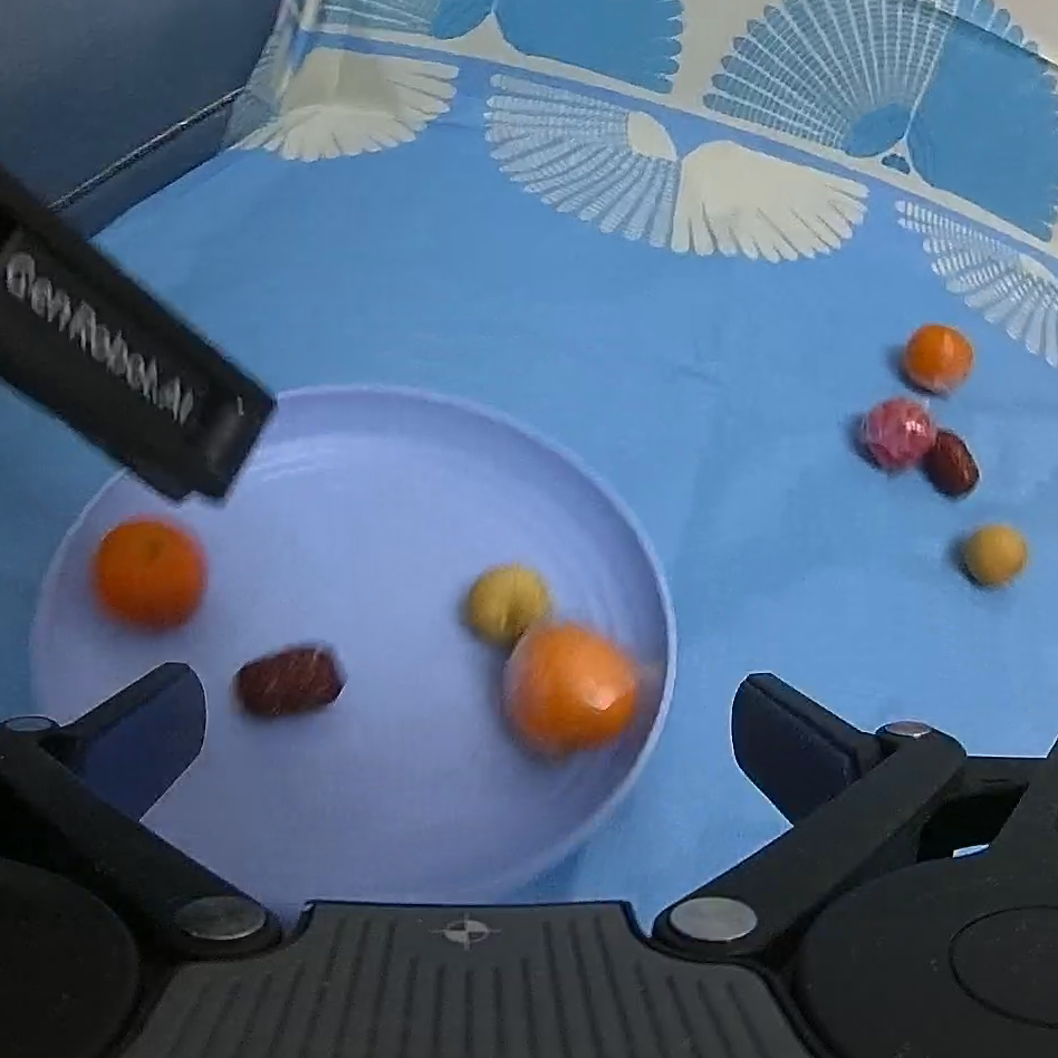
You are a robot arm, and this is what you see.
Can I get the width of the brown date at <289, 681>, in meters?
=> roughly 0.020 m
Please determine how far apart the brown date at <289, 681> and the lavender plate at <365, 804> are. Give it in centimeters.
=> roughly 4.2 cm
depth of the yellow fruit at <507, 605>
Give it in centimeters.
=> roughly 25.5 cm
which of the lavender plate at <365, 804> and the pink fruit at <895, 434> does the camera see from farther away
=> the pink fruit
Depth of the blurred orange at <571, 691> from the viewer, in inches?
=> roughly 8.8 in
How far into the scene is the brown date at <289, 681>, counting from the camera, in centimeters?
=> roughly 23.6 cm
